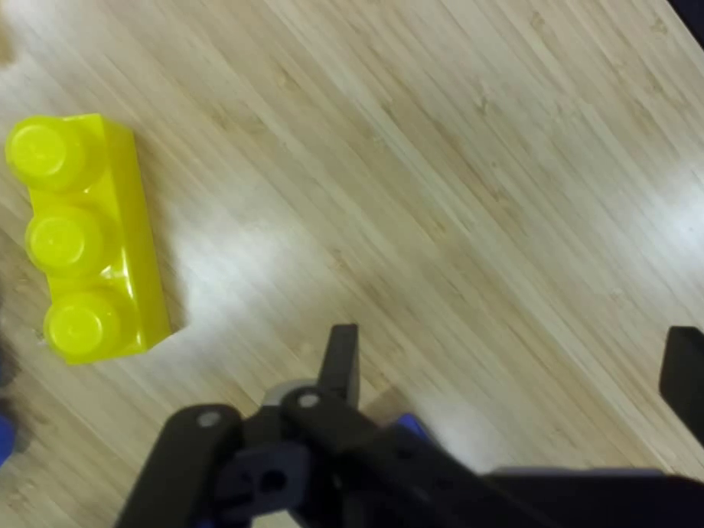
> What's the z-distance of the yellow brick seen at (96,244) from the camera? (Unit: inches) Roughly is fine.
8 inches
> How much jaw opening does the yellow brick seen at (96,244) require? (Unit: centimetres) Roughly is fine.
5 centimetres
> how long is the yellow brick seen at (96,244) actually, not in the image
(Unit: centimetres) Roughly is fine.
9 centimetres
